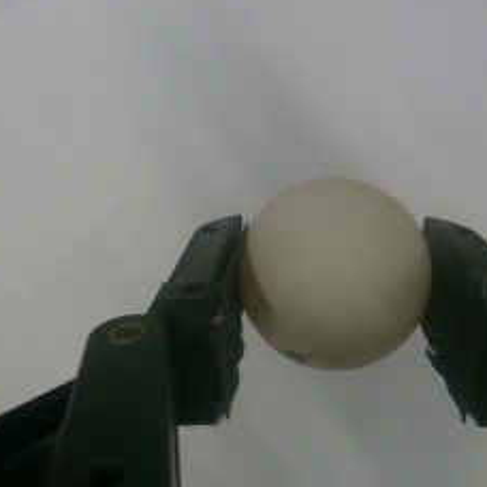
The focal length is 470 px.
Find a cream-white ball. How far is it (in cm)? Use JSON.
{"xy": [332, 268], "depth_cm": 8.7}
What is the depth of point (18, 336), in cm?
21.1
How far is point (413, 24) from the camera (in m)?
0.283
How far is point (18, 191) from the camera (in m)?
0.225
